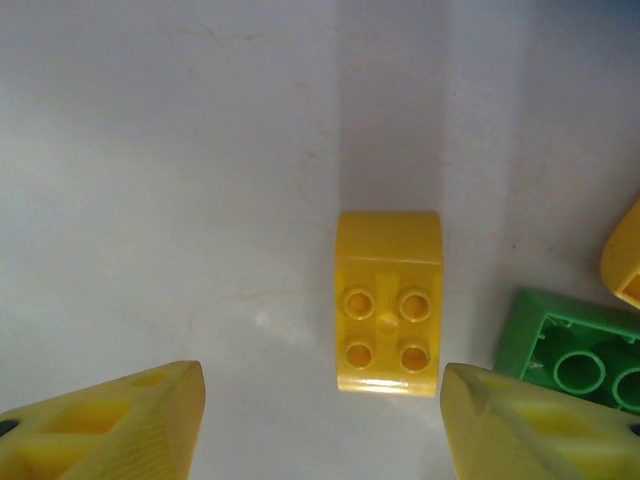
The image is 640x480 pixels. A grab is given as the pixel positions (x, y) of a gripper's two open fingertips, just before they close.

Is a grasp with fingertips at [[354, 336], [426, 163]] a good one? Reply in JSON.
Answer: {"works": false, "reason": "finger_hits_object"}

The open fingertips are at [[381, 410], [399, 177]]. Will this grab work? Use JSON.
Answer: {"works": true}

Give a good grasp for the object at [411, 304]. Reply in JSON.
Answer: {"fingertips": [[308, 297], [470, 304]]}

